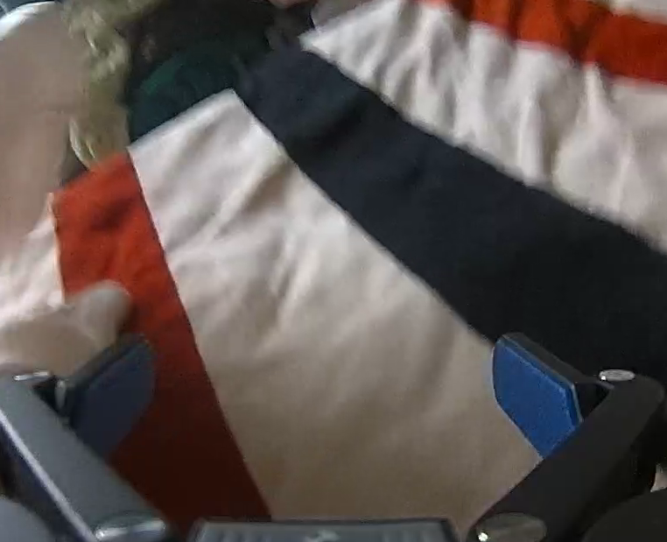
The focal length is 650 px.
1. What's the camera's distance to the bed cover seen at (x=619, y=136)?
34.2 centimetres
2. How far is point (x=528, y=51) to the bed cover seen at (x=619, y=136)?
15.8 centimetres
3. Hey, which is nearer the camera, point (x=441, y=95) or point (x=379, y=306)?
point (x=379, y=306)
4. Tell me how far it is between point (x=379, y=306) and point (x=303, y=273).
7.1 centimetres
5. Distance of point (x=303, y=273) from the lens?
38.4 centimetres
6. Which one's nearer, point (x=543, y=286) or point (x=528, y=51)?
point (x=543, y=286)
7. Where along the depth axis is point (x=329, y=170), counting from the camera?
46.6 centimetres
